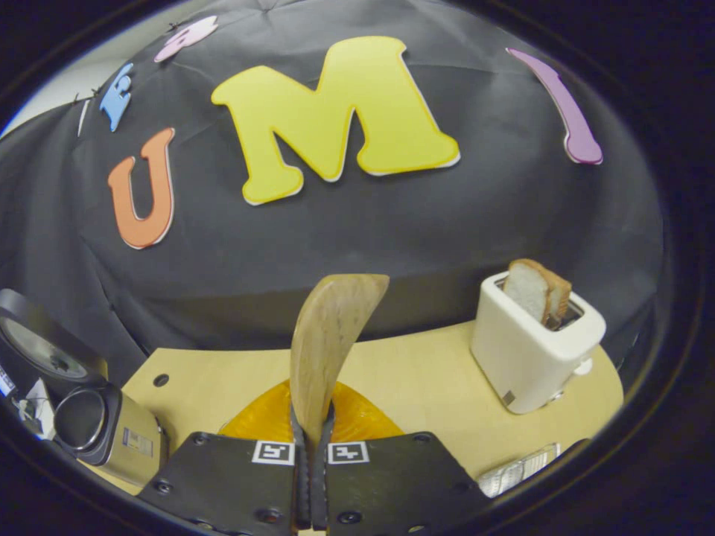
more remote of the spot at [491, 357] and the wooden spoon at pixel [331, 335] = spot at [491, 357]
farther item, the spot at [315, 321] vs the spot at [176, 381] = spot at [176, 381]
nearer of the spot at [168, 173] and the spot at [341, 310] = spot at [341, 310]
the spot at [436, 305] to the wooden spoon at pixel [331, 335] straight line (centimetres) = 44
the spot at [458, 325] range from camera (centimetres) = 51
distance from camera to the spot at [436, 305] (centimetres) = 48
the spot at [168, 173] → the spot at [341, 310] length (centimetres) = 57
